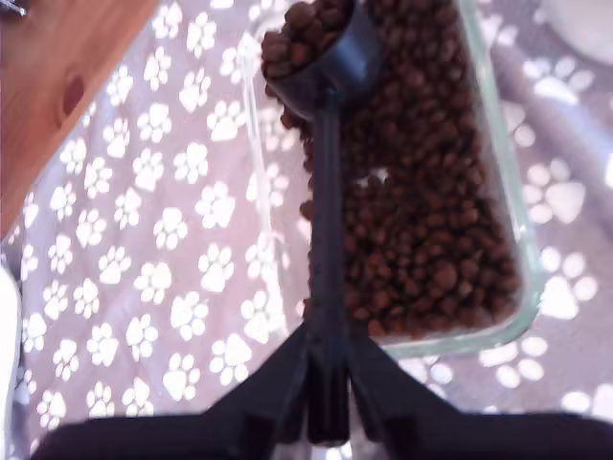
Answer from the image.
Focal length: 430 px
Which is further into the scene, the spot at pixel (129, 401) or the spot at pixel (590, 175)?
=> spot at pixel (129, 401)
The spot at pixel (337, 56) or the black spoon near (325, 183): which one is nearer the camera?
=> black spoon near (325, 183)
